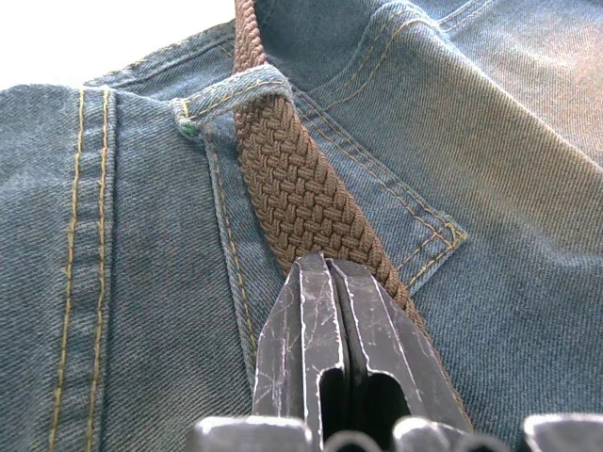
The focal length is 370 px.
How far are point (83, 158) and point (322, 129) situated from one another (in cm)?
8.4

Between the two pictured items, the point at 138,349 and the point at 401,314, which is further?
the point at 138,349

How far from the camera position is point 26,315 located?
0.304 feet

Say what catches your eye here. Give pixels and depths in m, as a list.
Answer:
- braided belt [301,187]: 0.107 m

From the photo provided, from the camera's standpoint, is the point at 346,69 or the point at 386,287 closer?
the point at 386,287

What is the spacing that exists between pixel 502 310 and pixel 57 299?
4.78 inches

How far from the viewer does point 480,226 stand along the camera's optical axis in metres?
0.12

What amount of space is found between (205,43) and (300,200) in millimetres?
104

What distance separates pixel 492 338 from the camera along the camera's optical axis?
0.331ft

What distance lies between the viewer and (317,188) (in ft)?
0.35

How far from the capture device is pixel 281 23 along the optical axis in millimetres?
163

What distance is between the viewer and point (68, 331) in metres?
0.09

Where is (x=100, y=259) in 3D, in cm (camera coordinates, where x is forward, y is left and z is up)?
(10.2, 5.7, -1.0)

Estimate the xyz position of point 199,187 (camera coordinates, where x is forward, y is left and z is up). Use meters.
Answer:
(0.119, 0.034, 0.012)

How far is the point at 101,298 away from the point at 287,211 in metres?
0.06

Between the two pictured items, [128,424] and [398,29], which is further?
[398,29]

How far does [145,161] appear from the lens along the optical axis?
11.8 centimetres

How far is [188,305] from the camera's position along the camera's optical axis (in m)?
0.10
